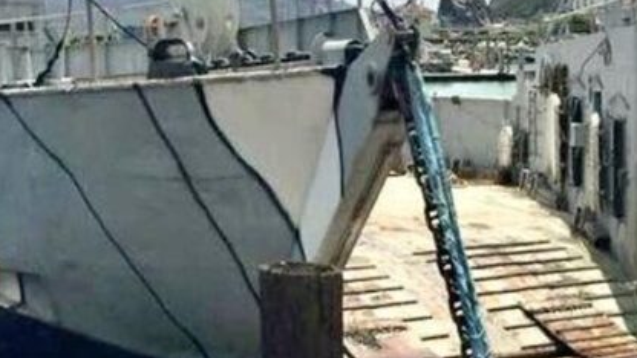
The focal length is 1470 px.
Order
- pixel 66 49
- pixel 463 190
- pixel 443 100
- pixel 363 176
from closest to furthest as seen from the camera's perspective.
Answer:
pixel 363 176, pixel 66 49, pixel 463 190, pixel 443 100

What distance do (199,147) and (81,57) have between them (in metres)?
3.13

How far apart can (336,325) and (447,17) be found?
170 feet

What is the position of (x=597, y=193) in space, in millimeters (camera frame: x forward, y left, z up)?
(14069, -2669, -140)

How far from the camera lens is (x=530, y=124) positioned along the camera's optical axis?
55.7 feet

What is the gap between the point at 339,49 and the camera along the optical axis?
9344 mm

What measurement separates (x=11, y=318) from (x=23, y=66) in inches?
90.0

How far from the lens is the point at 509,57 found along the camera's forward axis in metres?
34.7

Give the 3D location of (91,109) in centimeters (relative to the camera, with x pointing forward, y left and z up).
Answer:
(1012, 156, 48)

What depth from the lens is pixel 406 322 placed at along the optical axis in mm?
11430

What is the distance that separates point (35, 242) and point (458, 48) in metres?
24.2

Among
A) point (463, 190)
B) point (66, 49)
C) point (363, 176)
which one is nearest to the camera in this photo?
point (363, 176)

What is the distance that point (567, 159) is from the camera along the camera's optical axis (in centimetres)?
1520

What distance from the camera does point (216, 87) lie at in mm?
9516

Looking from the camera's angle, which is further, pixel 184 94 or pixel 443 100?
pixel 443 100

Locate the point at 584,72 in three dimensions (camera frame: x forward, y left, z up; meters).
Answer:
(14.68, -2.64, 1.06)

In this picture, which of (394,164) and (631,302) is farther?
(631,302)

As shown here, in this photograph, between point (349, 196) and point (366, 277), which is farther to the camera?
point (366, 277)

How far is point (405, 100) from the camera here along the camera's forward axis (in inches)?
329

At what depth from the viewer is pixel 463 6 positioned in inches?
1825

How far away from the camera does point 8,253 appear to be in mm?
11164

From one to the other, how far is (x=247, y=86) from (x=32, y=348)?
304 cm

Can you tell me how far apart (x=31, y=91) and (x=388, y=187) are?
660 centimetres
